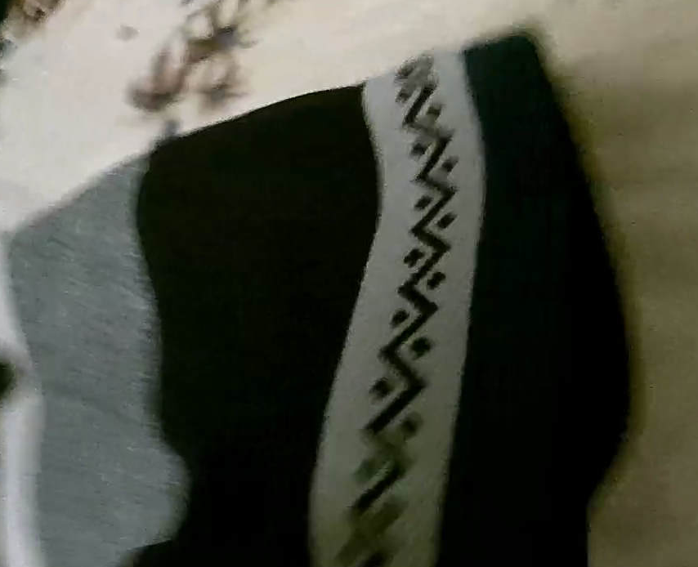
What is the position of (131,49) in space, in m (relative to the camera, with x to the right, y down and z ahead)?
(-0.131, -0.149, 0.265)

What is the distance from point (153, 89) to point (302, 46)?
0.092 m

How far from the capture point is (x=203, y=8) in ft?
0.792

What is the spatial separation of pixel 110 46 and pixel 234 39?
4.64 inches

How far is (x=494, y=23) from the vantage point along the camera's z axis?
16.7cm

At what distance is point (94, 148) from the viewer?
25.9 cm

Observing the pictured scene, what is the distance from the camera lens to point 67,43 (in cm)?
31.2

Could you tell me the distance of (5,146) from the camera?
332mm

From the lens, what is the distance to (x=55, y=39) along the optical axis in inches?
12.90

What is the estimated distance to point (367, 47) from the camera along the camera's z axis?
0.188 meters

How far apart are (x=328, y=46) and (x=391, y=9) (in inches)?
1.20

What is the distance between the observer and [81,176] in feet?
0.848

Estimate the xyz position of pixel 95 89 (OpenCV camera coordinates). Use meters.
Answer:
(-0.158, -0.129, 0.273)

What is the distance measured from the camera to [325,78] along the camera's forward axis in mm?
192

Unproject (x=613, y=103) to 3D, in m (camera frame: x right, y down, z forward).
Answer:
(0.084, -0.062, 0.141)
